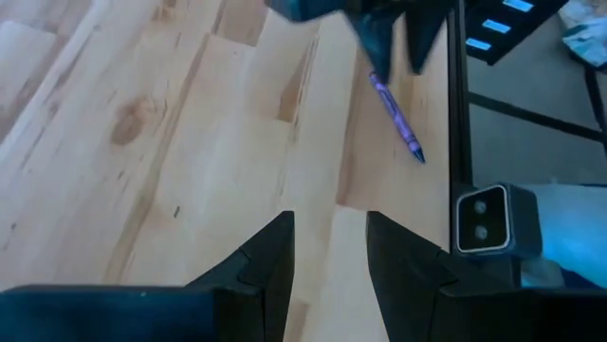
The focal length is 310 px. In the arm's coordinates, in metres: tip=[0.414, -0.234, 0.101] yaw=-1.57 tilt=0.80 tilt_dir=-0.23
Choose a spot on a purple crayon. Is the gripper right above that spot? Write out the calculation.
Purple crayon: at (405, 131)
Spot straight below the gripper: (285, 266)
Gap right in the image ≈ 0.098 m
Gap up in the image ≈ 0.112 m
Image right, in the arm's axes = (cos(yaw), sin(yaw)) = (cos(-1.57), sin(-1.57)) = (0.001, -1.000)
Image up, in the arm's axes = (-sin(yaw), cos(yaw)) = (1.000, 0.001)
Move = gap right × image right + gap up × image up = 0.098 × (0.001, -1.000) + 0.112 × (1.000, 0.001) = (0.112, -0.098) m
Goal = tip + move = (0.414, -0.234) + (0.112, -0.098) = (0.526, -0.332) m
Distance to move = √(0.112² + (-0.098)²) = 0.149 m
Lined up (within 0.02 m)? 0.149 ≥ 0.02, so no
